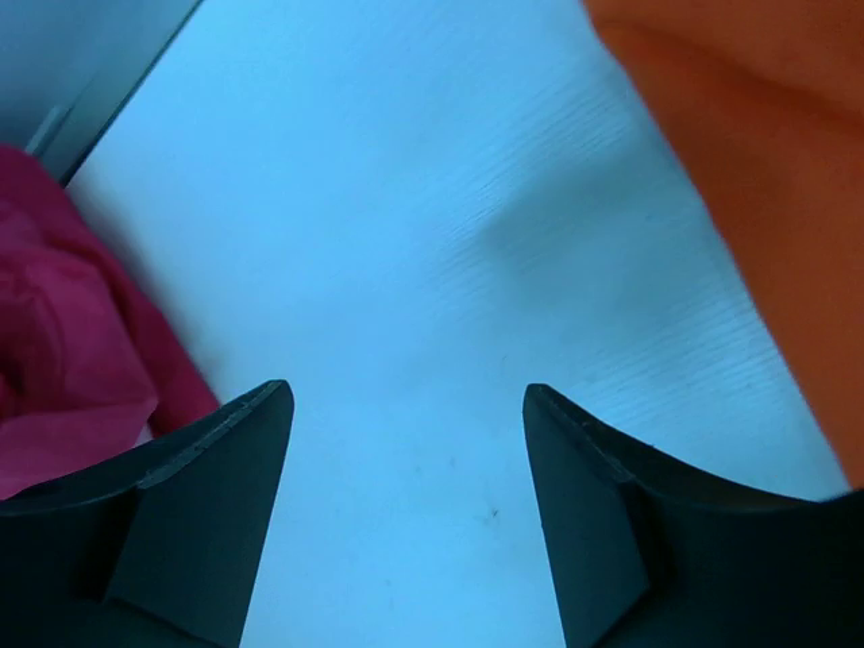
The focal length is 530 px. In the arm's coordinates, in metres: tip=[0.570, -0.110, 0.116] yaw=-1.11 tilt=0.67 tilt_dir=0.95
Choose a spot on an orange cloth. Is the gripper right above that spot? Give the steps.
Orange cloth: pixel (751, 84)
Spot straight below the gripper: (483, 317)
Error right in the picture ≈ 0.085 m
Error up in the picture ≈ 0.085 m
Picture right, in the arm's axes = (cos(yaw), sin(yaw)) = (cos(-1.11), sin(-1.11)) = (0.445, -0.896)
Picture up, in the arm's axes = (-sin(yaw), cos(yaw)) = (0.896, 0.445)
Move = error right * picture right + error up * picture up = 0.085 * (0.445, -0.896) + 0.085 * (0.896, 0.445) = (0.114, -0.038) m
Target = tip + move = (0.570, -0.110) + (0.114, -0.038) = (0.684, -0.148) m
Length of the move = sqrt(0.114^2 + (-0.038)^2) = 0.120 m
Lined up (within 0.02 m)? 0.120 >= 0.02, so no
